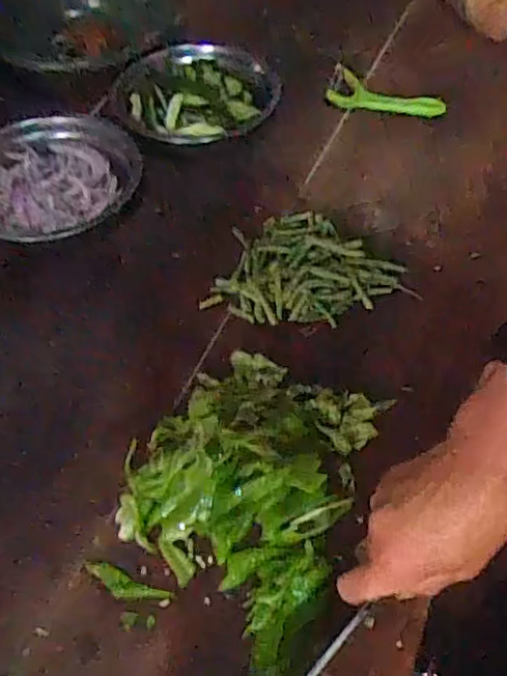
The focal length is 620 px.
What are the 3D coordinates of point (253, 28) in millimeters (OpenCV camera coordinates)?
(4, -568, 1222)

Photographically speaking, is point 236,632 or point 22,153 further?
point 22,153

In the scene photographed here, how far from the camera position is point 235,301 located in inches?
23.81

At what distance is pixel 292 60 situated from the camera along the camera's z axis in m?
1.259

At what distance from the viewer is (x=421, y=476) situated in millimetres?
323

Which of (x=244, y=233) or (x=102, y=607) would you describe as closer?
(x=102, y=607)

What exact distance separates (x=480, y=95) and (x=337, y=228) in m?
0.416

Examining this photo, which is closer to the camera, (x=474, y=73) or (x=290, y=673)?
(x=290, y=673)

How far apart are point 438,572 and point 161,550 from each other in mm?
229

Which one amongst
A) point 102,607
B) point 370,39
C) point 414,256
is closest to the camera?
point 102,607

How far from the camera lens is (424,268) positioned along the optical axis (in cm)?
65.3

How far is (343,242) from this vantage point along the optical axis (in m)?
0.652

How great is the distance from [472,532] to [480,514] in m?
0.010

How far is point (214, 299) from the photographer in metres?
0.615

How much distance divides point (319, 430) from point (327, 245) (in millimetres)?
219

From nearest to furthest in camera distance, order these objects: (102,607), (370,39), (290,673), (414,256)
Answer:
(290,673) < (102,607) < (414,256) < (370,39)

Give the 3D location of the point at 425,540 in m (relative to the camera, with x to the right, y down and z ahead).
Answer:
(0.090, 0.106, 0.308)

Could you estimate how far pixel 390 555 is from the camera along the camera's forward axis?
1.034ft

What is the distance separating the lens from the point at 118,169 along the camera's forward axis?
0.690 meters

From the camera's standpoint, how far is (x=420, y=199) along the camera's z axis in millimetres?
739

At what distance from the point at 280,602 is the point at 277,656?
0.120 ft

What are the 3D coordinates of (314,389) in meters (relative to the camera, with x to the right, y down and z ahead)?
(0.055, 0.046, 0.543)

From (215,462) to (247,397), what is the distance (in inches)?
3.00
